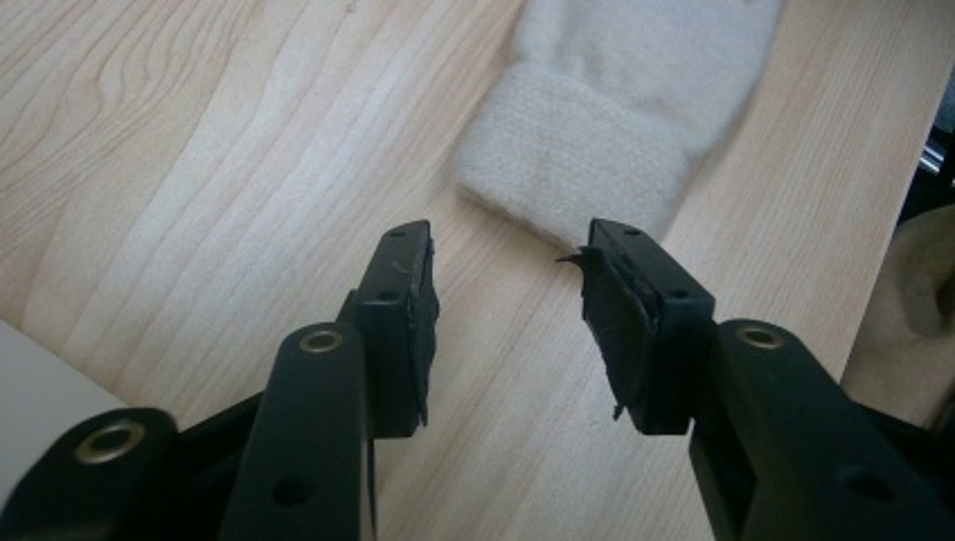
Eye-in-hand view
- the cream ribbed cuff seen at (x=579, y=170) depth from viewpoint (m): 0.159
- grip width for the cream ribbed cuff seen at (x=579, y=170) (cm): 7.2
